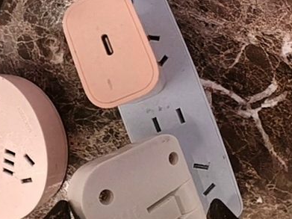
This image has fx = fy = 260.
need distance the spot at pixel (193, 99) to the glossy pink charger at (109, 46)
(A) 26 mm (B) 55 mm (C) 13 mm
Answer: (B)
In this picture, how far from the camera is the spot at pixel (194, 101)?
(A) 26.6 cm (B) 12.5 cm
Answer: (B)
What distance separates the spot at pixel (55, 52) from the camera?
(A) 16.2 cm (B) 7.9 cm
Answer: (A)
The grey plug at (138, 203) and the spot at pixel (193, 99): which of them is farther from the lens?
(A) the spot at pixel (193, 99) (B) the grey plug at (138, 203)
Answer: (A)
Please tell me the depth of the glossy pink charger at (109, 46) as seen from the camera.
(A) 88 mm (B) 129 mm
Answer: (A)
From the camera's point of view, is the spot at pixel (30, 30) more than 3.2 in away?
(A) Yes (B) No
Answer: (A)
